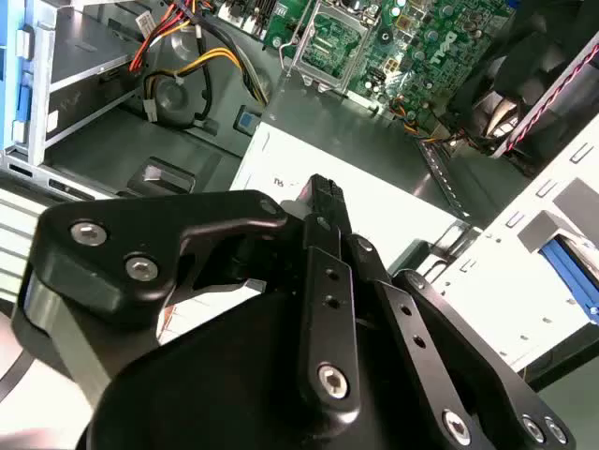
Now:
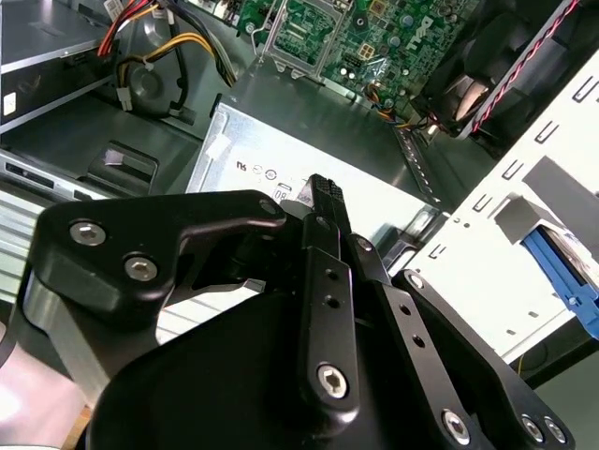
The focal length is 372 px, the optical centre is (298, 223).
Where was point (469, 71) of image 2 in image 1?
[500, 89]
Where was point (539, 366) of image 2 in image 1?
[544, 368]
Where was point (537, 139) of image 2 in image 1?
[572, 159]
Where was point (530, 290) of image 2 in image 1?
[544, 296]
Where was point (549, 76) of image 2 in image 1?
[585, 99]
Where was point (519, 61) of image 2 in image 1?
[557, 85]
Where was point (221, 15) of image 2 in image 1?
[249, 30]
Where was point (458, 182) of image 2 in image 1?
[485, 196]
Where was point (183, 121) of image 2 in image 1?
[207, 132]
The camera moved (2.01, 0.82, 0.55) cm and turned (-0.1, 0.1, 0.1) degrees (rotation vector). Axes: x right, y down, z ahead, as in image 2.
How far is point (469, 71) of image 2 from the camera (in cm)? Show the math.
In image 1: (500, 89)
Lens distortion: small
Corrected for the turn = (500, 89) rotated by (0.1, -0.1, -0.1) degrees = (499, 88)
Parallax in x = 499 - 469 = 30 px
Pixels from centre = 499 - 298 = 201 px
Depth = (focal length × move right - pixels from centre × move ahead) / parallax = (372 × 2.01 - 201 × 0.55) / 30 = (747.72 - 110.55) / 30 = 637.17 / 30 = 21.2 cm
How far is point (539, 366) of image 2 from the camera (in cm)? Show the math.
In image 1: (544, 368)
Lens distortion: small
Corrected for the turn = (544, 368) rotated by (0.1, -0.1, -0.1) degrees = (543, 367)
Parallax in x = 543 - 539 = 4 px, too small to triangulate
Depth by eye ≈ 174.1 cm
